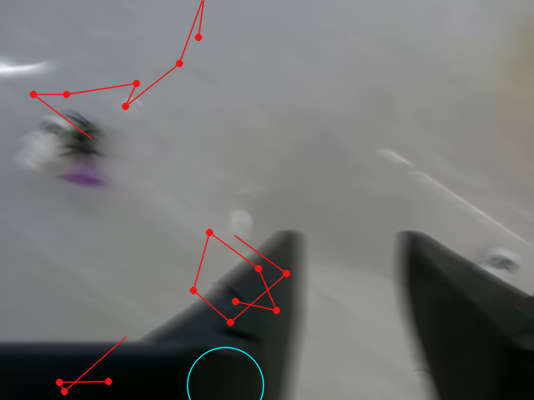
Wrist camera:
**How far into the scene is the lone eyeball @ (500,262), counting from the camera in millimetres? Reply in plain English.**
It's roughly 234mm from the lens.

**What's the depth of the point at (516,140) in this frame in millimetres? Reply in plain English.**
It's 232mm away.

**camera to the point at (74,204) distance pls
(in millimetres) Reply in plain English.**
Close to 267mm.

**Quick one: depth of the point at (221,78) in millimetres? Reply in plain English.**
Roughly 252mm from the viewpoint.

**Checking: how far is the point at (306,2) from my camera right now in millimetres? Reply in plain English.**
The camera is 244mm from the point at (306,2).

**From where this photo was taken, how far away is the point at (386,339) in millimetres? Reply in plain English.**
It's roughly 247mm from the lens.

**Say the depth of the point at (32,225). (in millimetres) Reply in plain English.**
Looks like 272mm.

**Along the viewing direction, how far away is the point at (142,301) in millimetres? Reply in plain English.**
That's 265mm.

